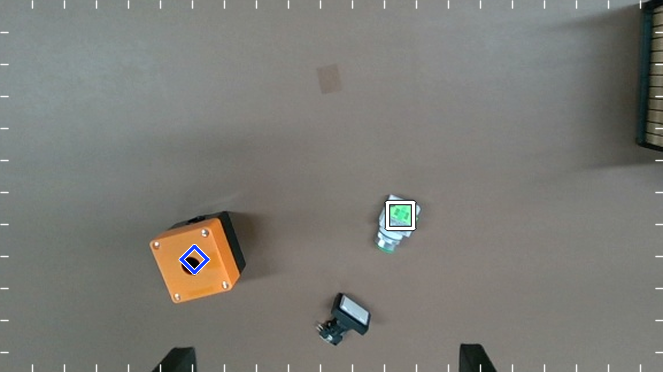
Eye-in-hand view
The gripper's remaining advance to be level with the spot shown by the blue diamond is 33cm.
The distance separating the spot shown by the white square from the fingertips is 35cm.
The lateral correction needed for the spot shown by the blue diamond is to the left.
